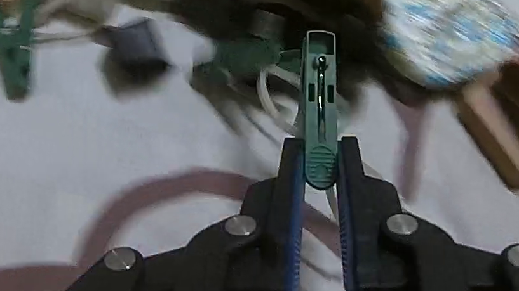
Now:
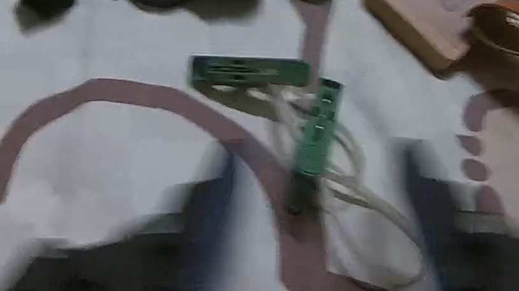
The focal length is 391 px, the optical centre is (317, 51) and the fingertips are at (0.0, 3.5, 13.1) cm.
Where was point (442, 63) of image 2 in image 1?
out of view
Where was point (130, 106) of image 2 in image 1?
[236, 202]
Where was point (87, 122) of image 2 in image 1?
[191, 214]
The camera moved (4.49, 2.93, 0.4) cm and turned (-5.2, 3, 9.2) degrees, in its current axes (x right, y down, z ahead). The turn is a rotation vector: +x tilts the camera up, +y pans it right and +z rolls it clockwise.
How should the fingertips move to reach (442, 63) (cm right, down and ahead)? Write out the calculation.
Same point in image 1: out of view, so can't triangulate
Depth by eye ~ 18.9 cm
Right of the camera ~ 6.3 cm
Down from the camera ~ 0.6 cm
From the fingertips = (right, down, depth) - fingertips = (6.3, 0.6, 18.9) - (0.0, 3.5, 13.1) = (6.3, -2.9, 5.8) cm
Would the fingertips close on that exact spot? no
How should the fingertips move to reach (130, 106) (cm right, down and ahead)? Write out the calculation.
Same point in image 1: (236, 202)
Lens distortion: too large to triangulate
Depth by eye ~ 14.3 cm
Right of the camera ~ -7.5 cm
Down from the camera ~ 2.2 cm
From the fingertips = (right, down, depth) - fingertips = (-7.5, 2.2, 14.3) - (0.0, 3.5, 13.1) = (-7.5, -1.3, 1.2) cm
Would the fingertips close on that exact spot? no
